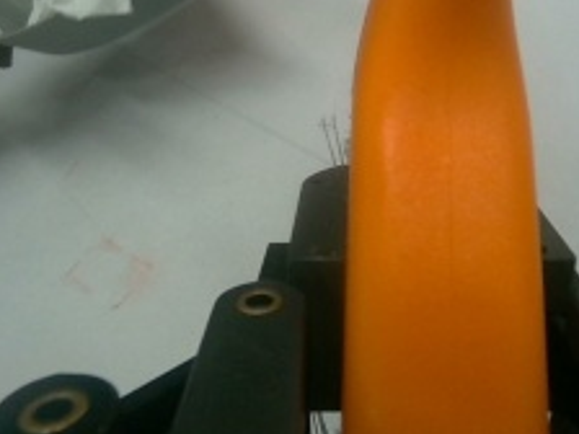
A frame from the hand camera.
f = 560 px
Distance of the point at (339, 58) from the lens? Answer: 0.301 m.
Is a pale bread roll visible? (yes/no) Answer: No.
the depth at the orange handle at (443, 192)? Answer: 0.071 m.
